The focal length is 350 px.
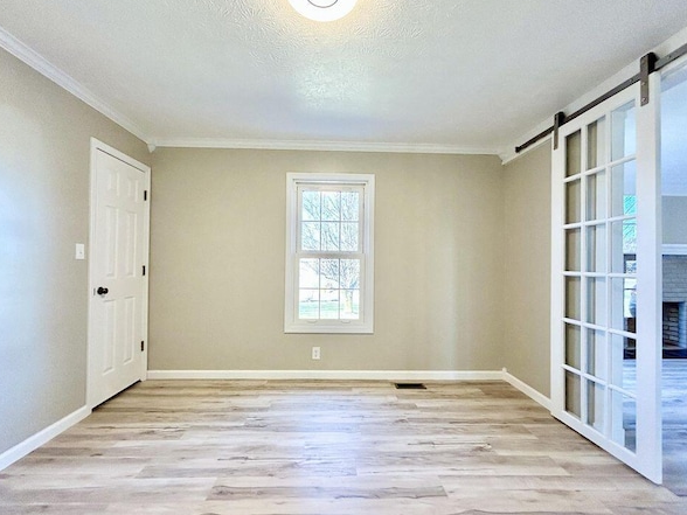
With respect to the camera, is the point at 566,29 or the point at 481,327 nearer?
the point at 566,29

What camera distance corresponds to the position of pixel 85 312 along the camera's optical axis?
2645 mm

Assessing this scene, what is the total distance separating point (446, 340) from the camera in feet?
11.9

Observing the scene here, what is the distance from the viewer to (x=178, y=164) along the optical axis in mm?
3563

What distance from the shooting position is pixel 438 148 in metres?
3.65

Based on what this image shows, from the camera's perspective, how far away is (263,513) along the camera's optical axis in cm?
165

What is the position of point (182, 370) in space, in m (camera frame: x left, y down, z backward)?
(1.61, 1.13, -3.52)

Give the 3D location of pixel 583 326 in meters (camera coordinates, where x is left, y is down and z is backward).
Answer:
(-1.64, 0.47, -2.42)

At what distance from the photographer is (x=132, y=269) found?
326 cm

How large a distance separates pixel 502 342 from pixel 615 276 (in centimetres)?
163

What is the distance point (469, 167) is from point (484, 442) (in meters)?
2.59

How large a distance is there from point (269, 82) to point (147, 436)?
2.53 meters

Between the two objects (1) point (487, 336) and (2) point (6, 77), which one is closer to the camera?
(2) point (6, 77)

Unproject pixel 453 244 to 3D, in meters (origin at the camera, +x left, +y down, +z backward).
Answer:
(-1.14, -0.13, -3.68)

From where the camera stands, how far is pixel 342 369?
11.8ft

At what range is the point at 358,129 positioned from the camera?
10.5 ft

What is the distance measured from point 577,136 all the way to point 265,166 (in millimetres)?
2688

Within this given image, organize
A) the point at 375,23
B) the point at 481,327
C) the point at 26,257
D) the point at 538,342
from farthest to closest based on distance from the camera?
1. the point at 481,327
2. the point at 538,342
3. the point at 26,257
4. the point at 375,23

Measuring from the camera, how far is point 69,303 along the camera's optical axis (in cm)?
248

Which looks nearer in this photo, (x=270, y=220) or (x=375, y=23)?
(x=375, y=23)

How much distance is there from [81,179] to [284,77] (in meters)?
1.67

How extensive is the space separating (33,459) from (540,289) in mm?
3775

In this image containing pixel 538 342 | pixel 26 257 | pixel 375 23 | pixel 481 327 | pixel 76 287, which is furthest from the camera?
pixel 481 327
